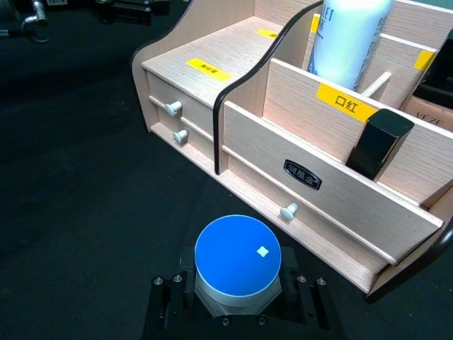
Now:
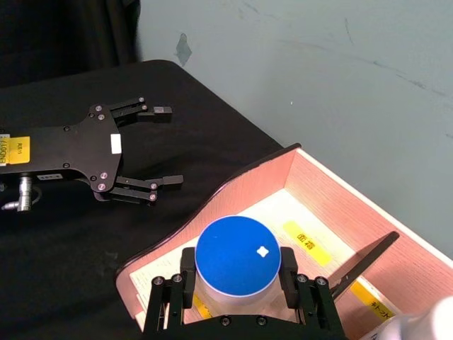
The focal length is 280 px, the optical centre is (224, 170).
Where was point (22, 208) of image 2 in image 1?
[40, 18]
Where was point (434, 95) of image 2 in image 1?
out of view
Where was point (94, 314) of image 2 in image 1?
[116, 134]
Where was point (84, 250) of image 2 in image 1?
[94, 104]
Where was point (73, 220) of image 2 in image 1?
[77, 89]
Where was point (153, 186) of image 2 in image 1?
[146, 3]
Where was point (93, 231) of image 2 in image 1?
[98, 93]
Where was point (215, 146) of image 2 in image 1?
hidden
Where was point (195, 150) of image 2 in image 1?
hidden
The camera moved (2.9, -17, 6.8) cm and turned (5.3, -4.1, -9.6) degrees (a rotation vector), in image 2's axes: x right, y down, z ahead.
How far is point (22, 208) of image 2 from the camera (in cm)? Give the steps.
In image 1: (40, 18)
Lens distortion: small
Corrected for the turn = (40, 18) rotated by (-5.3, 4.1, 9.6) degrees = (98, 31)
Disparity in y = 31 − 208 = -177 px
Pixels from centre = 31 − 170 = -139 px
Depth = (focal length × move down − pixels from centre × move ahead) ÷ disparity = (280 × (-17) − (-139) × 6.8) ÷ (-177) = (-4760 − (-945.2)) ÷ (-177) = -3814.8 ÷ (-177) = 21.6 cm
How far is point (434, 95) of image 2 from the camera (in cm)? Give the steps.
In image 1: out of view, so can't triangulate
Estimated depth ≈ 28.2 cm
